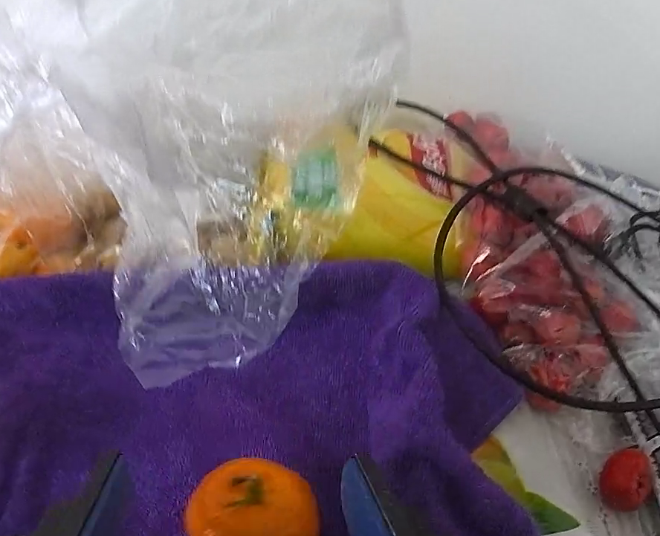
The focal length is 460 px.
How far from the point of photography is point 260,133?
0.511 ft

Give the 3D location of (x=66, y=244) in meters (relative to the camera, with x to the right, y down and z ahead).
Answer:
(-0.149, -0.018, 0.232)

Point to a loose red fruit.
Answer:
[625, 480]

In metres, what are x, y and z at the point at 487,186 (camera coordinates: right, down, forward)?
(0.084, -0.045, 0.232)

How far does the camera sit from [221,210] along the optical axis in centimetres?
16.9

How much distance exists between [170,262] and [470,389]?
12.2 centimetres

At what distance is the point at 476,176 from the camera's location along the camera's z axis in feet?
0.823

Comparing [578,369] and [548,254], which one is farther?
[548,254]

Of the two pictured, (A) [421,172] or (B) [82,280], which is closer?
(B) [82,280]

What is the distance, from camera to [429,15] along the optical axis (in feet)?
0.944

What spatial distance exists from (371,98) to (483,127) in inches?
6.93

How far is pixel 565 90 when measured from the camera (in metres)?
0.324

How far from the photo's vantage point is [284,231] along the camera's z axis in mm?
184

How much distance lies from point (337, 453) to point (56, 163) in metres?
0.186

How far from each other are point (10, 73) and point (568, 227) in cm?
26.8

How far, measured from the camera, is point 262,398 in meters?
0.191

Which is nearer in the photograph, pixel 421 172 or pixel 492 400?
pixel 492 400

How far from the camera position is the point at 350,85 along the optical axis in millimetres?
136
